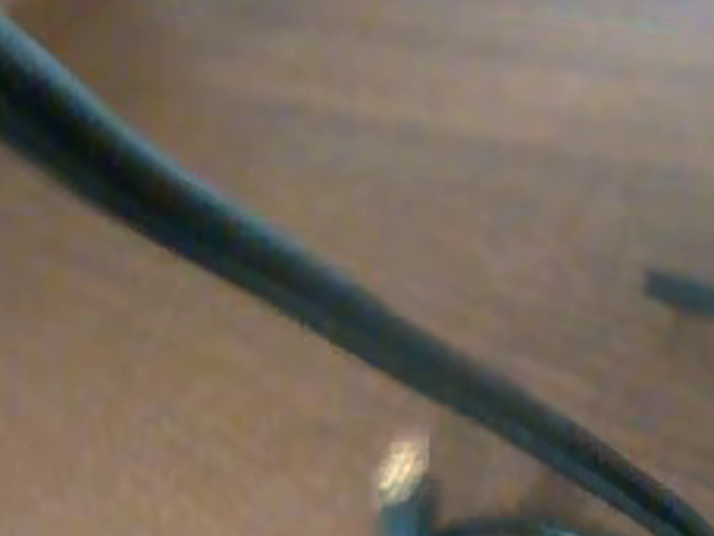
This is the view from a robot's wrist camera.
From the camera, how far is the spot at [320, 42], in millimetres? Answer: 527
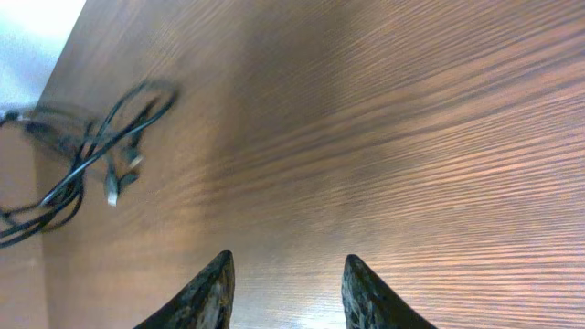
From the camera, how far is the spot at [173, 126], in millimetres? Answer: 335
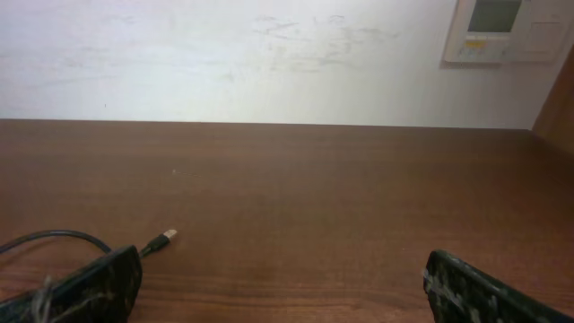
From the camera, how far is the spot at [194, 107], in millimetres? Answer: 604
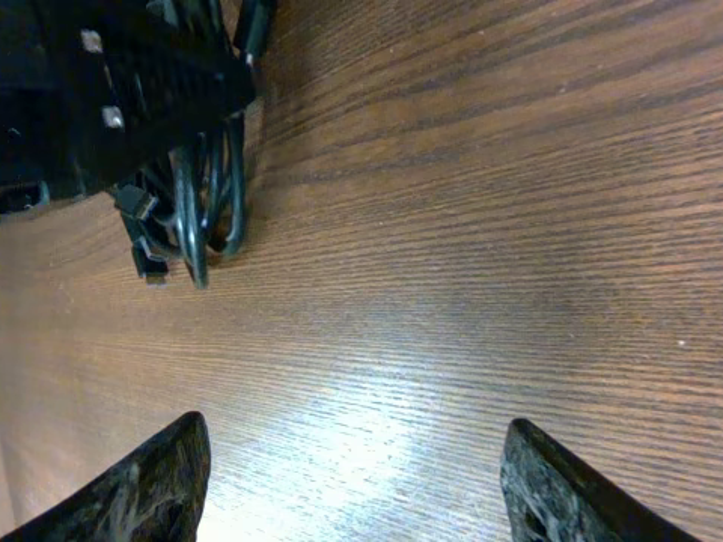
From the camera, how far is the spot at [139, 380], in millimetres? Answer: 327
